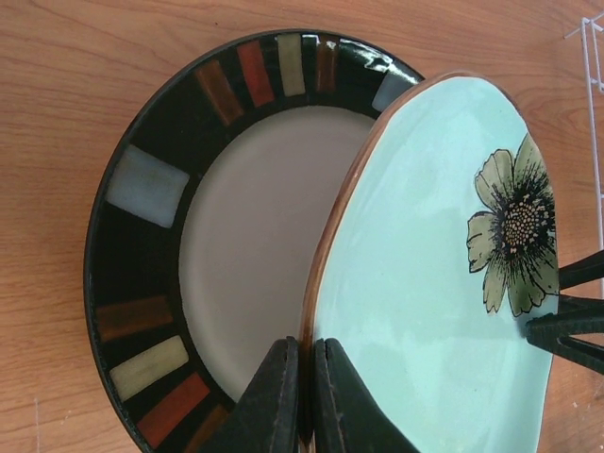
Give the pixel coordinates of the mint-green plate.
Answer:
(425,284)

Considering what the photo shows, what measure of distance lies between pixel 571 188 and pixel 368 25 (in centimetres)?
25.8

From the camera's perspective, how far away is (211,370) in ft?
0.548

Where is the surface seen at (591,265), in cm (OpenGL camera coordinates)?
(17.3, -2.3, -21.6)

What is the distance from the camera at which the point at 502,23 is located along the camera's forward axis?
1.062 ft

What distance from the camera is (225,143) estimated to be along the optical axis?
0.576 ft

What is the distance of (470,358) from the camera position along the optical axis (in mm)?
179

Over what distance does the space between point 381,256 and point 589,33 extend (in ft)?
1.479

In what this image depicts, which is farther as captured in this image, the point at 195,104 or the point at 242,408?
the point at 195,104

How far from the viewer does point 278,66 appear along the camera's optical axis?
0.183 metres

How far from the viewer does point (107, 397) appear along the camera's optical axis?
5.96 inches

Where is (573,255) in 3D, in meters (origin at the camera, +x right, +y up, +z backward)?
(0.254, -0.026, -0.339)

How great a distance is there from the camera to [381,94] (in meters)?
0.204

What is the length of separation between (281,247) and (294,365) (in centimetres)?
11.2

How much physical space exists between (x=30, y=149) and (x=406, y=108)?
0.146 m

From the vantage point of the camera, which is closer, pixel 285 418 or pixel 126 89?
pixel 285 418

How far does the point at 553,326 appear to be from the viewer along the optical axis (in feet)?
0.631

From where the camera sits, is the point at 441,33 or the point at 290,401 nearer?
the point at 290,401
